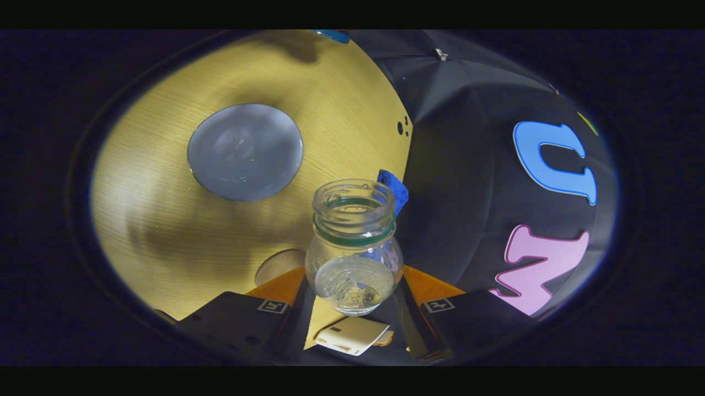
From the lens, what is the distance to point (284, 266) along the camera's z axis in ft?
0.60

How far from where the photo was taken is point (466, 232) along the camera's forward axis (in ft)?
1.17

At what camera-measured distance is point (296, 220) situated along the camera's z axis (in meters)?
0.20

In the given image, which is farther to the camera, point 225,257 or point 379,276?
point 225,257

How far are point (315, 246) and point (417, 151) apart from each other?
0.51 meters

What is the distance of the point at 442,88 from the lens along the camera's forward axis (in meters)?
0.38

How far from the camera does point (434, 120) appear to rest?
0.45 m

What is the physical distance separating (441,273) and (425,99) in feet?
1.90

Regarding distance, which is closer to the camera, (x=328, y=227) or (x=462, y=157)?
(x=328, y=227)

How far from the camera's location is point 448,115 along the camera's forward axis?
1.343 feet

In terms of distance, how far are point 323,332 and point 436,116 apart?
29.13 inches

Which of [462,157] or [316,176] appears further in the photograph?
[462,157]

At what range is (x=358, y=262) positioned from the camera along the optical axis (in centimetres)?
9.3

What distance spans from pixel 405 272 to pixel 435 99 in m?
0.56

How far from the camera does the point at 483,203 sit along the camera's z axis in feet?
1.13

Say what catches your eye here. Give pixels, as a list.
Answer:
- clear water bottle [354, 248]
- cup [244, 151]

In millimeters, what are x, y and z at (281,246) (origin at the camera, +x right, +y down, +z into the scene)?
(-85, 58, 188)

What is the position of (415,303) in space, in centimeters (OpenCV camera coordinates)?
(3.4, 6.3, 7.7)
